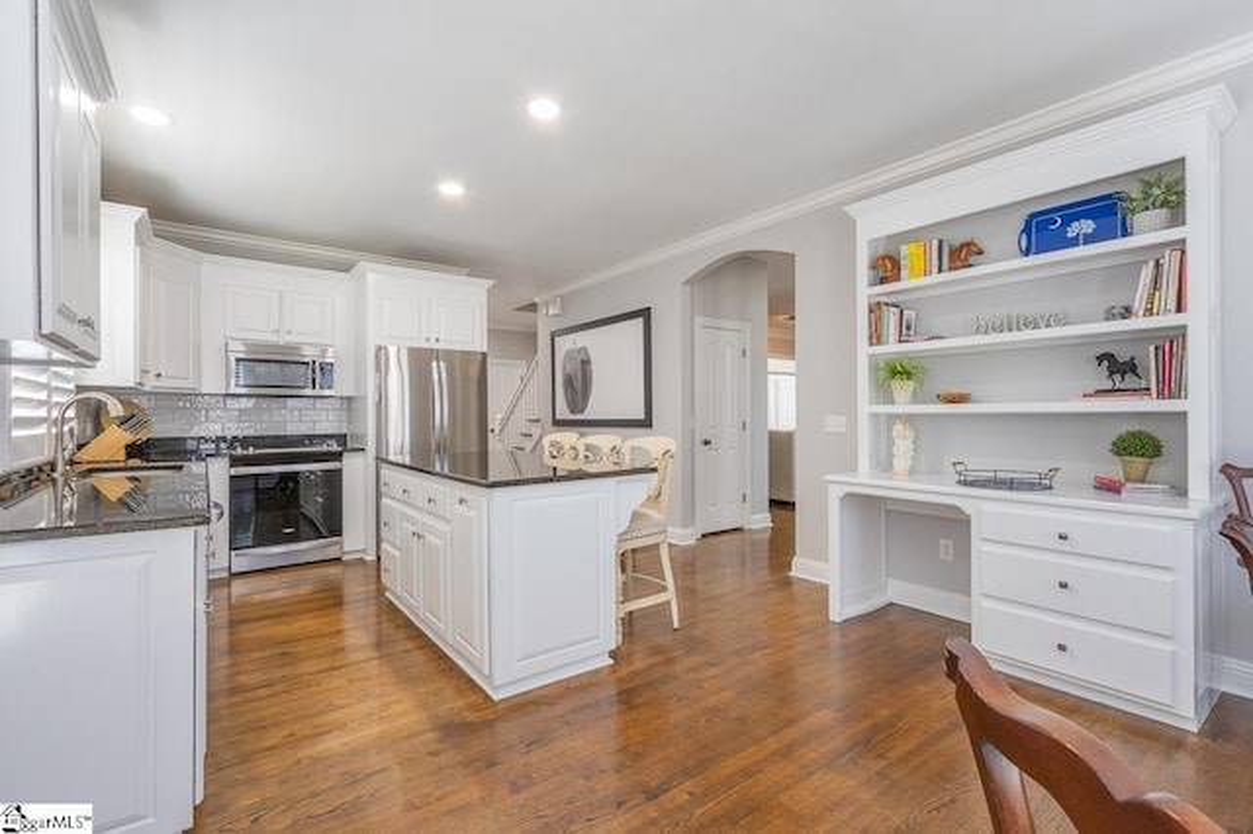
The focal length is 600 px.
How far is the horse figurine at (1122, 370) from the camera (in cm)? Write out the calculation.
Edges: (1096, 364), (1138, 364)
Physical size: about 18.9 cm
Size in the image = 1138 - 1096 = 42 px
Depth = focal length * physical size / size in the image = 600 * 18.9 / 42 = 270.0 cm
